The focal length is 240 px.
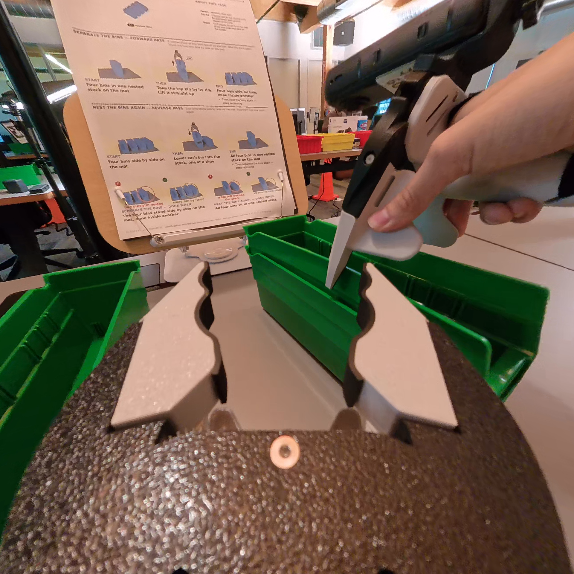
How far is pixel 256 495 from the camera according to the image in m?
0.044

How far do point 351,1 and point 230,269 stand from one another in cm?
587.7

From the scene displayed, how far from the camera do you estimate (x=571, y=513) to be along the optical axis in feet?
0.573

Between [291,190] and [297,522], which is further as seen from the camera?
[291,190]

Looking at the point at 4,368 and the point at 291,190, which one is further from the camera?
the point at 291,190

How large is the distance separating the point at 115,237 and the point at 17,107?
51.05 inches

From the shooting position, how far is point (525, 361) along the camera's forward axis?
0.174 metres

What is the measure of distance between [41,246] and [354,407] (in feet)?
11.300

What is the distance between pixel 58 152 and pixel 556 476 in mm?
980

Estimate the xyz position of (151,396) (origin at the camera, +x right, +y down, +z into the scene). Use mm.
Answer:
(-36, 29, 64)

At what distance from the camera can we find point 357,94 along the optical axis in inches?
7.65

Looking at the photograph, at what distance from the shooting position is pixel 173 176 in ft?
1.234

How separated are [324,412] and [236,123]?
448 mm

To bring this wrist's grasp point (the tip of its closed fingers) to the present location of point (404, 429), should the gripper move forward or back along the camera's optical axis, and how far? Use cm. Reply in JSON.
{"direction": "back", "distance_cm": 9.3}

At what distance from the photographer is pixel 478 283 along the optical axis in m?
0.197

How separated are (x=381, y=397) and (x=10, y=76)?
0.876 m

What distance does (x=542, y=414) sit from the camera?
0.233m

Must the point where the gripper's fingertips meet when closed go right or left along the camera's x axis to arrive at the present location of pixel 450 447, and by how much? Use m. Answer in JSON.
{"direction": "right", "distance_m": 0.037}

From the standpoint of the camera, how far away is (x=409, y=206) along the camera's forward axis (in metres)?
0.146

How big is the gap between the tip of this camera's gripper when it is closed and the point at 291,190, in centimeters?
32.7

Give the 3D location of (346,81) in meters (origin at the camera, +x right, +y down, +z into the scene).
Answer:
(0.047, -0.161, 0.189)

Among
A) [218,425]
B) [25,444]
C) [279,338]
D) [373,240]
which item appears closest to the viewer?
[218,425]

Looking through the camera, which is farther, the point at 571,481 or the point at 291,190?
the point at 291,190

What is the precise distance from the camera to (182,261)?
1.711 feet

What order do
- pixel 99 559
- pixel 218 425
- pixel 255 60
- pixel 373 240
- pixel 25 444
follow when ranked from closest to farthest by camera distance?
pixel 99 559
pixel 218 425
pixel 373 240
pixel 25 444
pixel 255 60

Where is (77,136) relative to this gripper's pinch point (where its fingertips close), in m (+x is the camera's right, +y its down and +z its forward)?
(-0.291, -0.195, 0.181)

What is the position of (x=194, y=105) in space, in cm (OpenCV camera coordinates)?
(-14.6, -28.5, 38.0)
